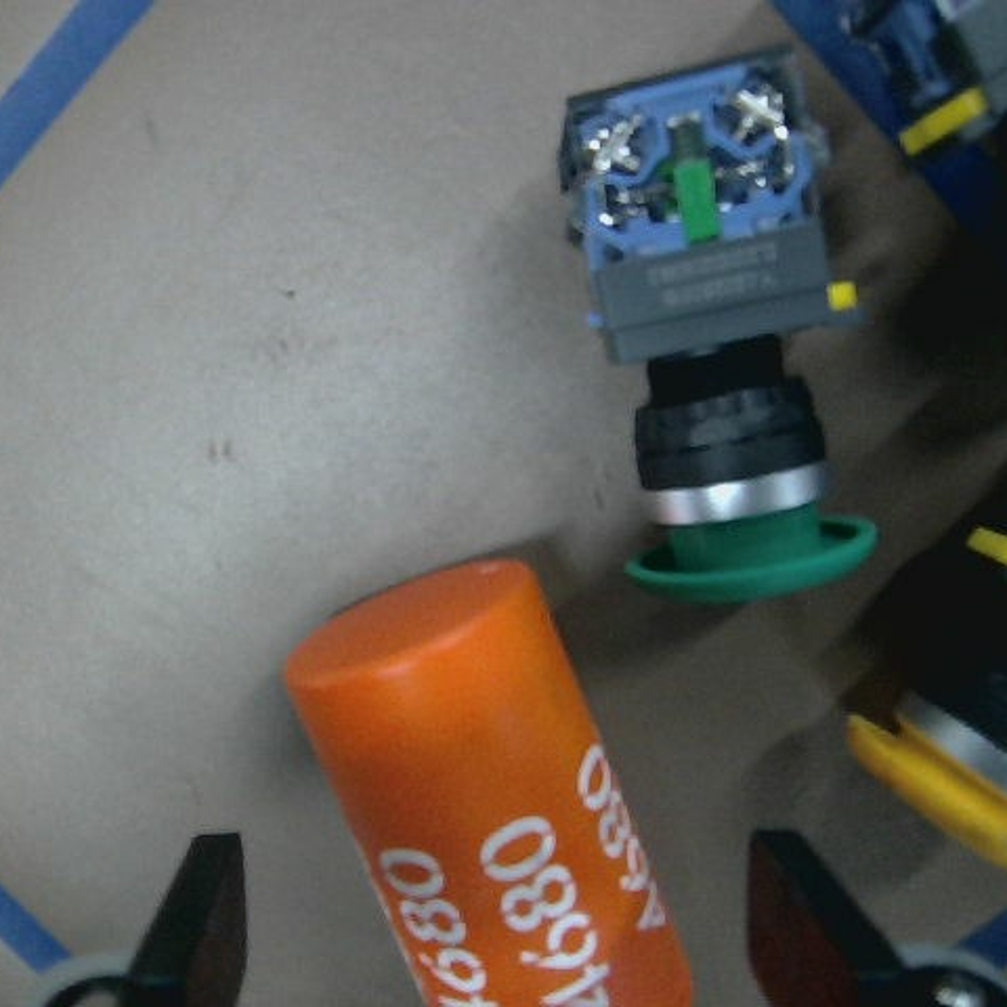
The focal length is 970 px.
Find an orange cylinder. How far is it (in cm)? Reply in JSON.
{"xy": [437, 697], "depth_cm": 14.5}
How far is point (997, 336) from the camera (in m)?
0.165
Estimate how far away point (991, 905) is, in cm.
18.8
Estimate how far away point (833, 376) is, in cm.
17.0
